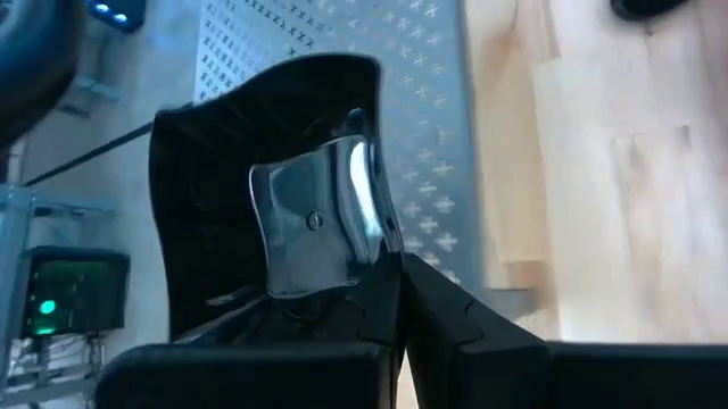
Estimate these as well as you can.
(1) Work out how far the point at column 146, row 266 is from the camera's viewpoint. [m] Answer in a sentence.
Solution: The range from the camera to the point at column 146, row 266 is 2.271 m.
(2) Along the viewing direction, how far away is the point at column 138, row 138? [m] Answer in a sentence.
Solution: In camera coordinates, the point at column 138, row 138 has a depth of 2.619 m.
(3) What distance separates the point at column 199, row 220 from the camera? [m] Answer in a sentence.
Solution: The point at column 199, row 220 appears at a camera distance of 0.132 m.
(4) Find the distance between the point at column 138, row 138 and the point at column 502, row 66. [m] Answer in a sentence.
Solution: The direct distance between the point at column 138, row 138 and the point at column 502, row 66 works out to 2.934 m.
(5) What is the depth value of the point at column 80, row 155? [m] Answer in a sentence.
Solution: The camera sees the point at column 80, row 155 at a depth of 3.190 m.
